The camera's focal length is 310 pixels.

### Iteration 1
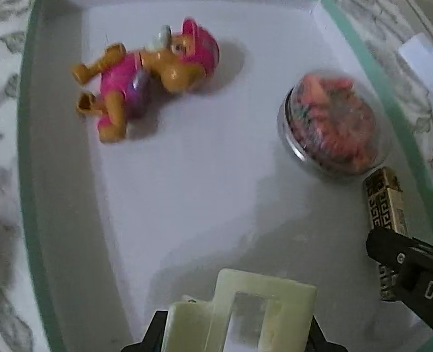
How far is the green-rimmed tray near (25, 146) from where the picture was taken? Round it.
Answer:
Maybe 12 cm.
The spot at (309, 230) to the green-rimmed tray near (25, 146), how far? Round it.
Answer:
15 cm

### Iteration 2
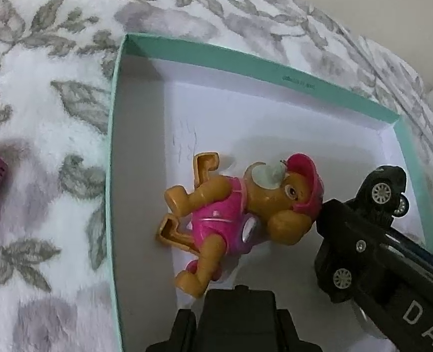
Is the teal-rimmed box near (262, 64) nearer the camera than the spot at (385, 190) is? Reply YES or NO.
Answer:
NO.
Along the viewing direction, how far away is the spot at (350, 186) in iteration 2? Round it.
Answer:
Approximately 20 cm.
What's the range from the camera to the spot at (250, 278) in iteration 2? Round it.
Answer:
Roughly 14 cm from the viewpoint.
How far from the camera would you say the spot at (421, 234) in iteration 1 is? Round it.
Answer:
Roughly 18 cm.
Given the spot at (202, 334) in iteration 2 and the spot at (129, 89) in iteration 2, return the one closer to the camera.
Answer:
The spot at (202, 334) in iteration 2, it seems.
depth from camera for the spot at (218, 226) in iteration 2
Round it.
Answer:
The depth is 12 cm.
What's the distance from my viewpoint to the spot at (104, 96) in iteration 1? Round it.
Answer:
Somewhere near 14 cm.
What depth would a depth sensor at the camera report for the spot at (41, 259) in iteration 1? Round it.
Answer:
Approximately 11 cm.
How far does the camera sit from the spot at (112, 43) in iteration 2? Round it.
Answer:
It's roughly 17 cm from the lens.
